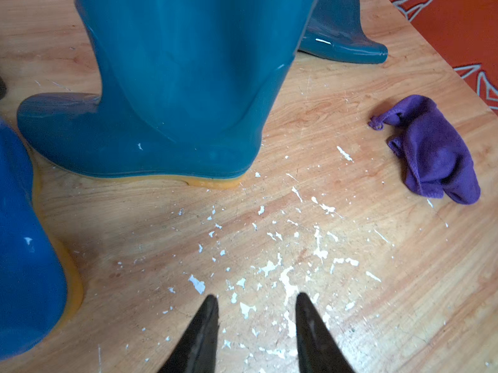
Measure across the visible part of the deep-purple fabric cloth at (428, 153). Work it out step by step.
True size ≈ 16.5 cm
Edge pixels: (397, 103), (459, 203)
Size in pixels = sqrt((459 - 397)^2 + (203 - 103)^2) = 118 px
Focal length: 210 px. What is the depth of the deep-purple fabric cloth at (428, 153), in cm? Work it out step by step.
Distance = focal length * true size / size in pixels = 210 * 16.5 / 118 = 29.4 cm
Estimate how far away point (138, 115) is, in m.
0.171
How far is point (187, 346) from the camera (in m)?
0.067
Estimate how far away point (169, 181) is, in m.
0.251
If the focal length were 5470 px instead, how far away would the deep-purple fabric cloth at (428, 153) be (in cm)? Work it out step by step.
Distance = focal length * true size / size in pixels = 5470 * 16.5 / 118 = 764.9 cm
